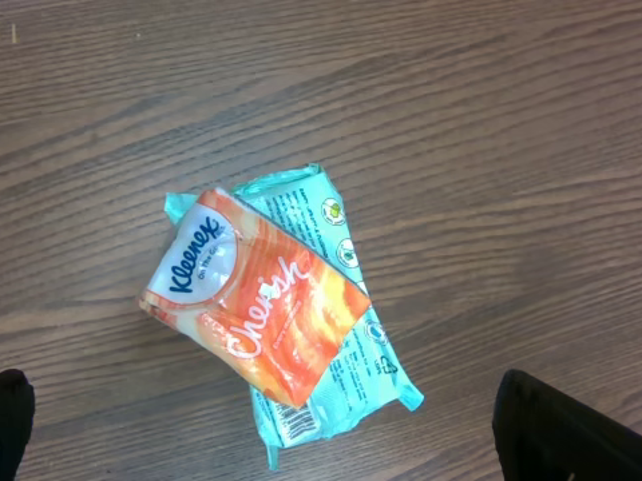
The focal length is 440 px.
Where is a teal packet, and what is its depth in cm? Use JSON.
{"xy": [292, 195], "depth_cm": 18.5}
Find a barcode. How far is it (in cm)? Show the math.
Position in the image: (298, 421)
Opposite edges: (281, 424), (310, 410)
Size in pixels = √((310 - 281)² + (424 - 410)²) = 32 px
True size ≈ 1.4 cm
Depth = focal length × true size / size in pixels = 440 × 1.4 / 32 = 19.2 cm
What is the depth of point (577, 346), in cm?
31.8
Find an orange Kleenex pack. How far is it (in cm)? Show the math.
Position in the image: (245, 289)
Opposite edges: (174, 242), (335, 355)
Size in pixels = √((335 - 174)² + (355 - 242)²) = 197 px
True size ≈ 7.3 cm
Depth = focal length × true size / size in pixels = 440 × 7.3 / 197 = 16.3 cm
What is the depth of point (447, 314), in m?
0.307
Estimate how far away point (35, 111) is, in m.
0.282
